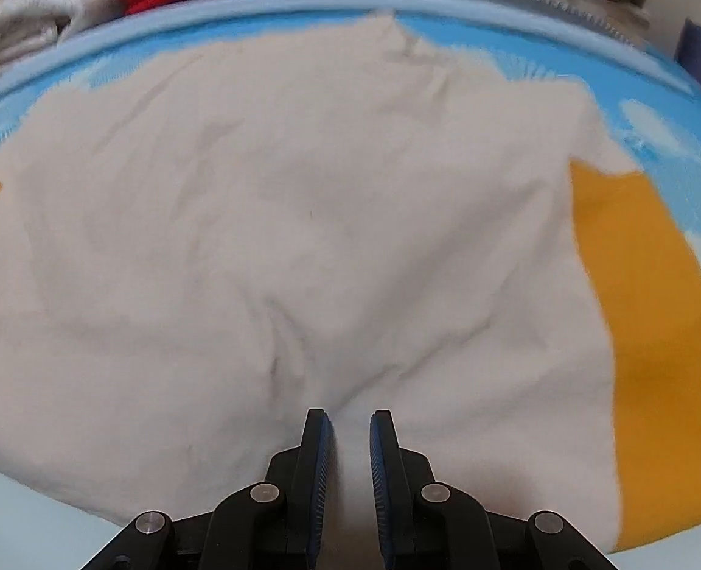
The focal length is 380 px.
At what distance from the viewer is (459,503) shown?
6.8 cm

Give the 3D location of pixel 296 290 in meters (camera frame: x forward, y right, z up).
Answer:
(0.154, -0.022, -0.002)

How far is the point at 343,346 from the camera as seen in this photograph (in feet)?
0.47

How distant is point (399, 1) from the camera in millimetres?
529

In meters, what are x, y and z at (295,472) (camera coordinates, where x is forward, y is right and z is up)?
(0.082, -0.013, -0.045)

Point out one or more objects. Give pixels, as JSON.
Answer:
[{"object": "bed sheet", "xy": [9, 518]}, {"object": "large cream garment", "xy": [282, 249]}]

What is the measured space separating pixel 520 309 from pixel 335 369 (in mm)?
84

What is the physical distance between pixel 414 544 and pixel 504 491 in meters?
0.07

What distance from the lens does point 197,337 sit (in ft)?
0.47

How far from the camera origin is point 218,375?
0.14 m

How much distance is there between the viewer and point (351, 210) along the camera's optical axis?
17.5 cm

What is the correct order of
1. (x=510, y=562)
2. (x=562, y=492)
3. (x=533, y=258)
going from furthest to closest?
(x=533, y=258), (x=562, y=492), (x=510, y=562)

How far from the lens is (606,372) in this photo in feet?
0.46

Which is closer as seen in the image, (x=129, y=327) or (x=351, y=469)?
(x=351, y=469)

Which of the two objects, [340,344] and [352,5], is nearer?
[340,344]

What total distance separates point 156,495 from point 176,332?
0.222 ft

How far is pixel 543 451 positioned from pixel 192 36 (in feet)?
2.21

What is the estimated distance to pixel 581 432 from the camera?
5.02 inches
